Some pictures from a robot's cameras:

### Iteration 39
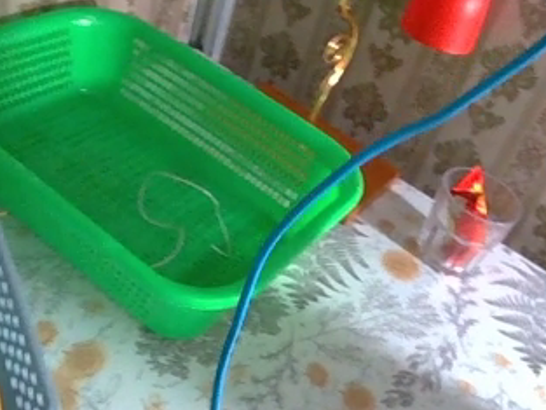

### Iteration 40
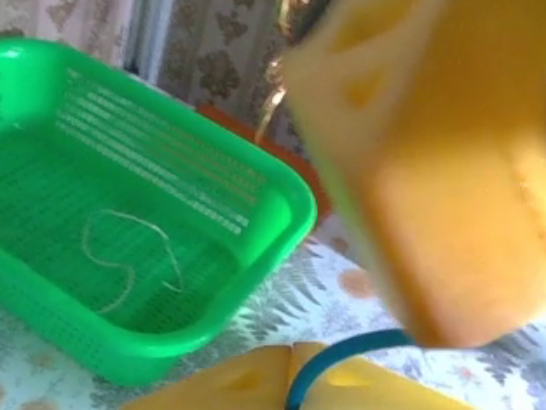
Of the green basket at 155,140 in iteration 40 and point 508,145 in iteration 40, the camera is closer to point 508,145 in iteration 40.
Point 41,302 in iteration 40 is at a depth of 47.1 cm.
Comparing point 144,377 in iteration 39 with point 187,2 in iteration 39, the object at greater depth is point 187,2 in iteration 39.
